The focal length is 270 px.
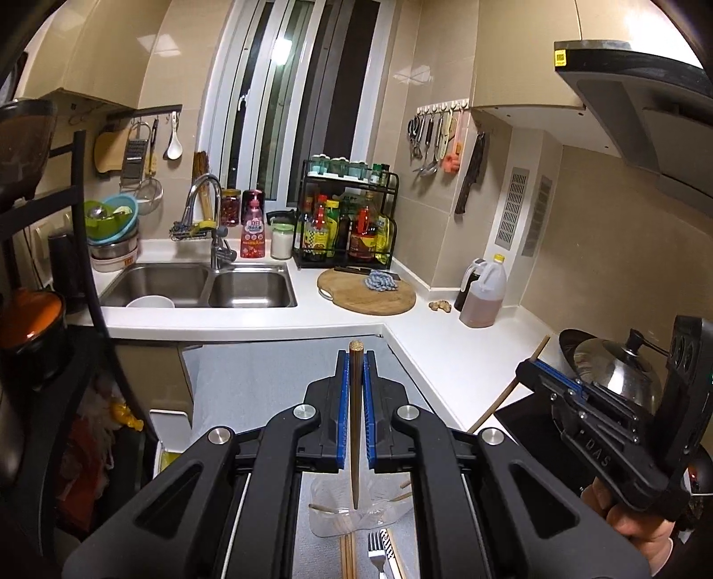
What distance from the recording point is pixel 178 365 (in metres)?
0.627

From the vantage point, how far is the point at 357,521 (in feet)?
0.967

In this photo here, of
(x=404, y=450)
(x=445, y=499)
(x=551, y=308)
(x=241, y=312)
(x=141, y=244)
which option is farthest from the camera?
(x=141, y=244)

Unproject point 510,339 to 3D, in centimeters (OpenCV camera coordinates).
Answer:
(51.2, 16.7, 80.7)

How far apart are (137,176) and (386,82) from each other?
116.3cm

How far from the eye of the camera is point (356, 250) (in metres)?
1.124

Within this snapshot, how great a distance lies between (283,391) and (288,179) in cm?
93.7

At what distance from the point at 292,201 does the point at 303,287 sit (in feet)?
1.603

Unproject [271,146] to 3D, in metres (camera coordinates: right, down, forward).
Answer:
(-0.382, -0.638, 1.056)

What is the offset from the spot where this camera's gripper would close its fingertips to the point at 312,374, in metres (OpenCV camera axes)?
(-0.105, 0.163, 0.484)

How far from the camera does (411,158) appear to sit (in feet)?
3.330

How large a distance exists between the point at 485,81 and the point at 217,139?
1.085m

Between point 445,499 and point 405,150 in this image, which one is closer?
point 445,499

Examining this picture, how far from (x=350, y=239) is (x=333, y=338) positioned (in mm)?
510

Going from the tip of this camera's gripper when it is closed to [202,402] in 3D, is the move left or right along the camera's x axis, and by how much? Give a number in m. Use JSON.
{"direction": "left", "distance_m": 0.319}

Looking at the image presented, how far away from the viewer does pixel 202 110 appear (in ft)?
2.687

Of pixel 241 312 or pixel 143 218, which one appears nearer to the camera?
pixel 241 312

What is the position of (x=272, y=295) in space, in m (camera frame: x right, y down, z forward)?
(-0.332, 0.021, 1.034)

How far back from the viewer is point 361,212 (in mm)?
1075

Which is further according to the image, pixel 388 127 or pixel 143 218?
pixel 388 127

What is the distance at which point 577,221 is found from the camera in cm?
68.7

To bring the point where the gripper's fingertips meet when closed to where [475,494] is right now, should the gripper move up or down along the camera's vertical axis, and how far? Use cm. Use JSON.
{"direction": "down", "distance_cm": 2.0}

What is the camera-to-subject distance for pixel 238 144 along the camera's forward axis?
3.313 ft

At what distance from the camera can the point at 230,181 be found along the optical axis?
3.541 feet

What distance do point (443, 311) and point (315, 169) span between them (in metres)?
0.701

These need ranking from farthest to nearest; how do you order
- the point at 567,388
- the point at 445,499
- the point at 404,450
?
the point at 567,388, the point at 404,450, the point at 445,499

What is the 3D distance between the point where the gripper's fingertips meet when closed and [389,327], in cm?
65.5
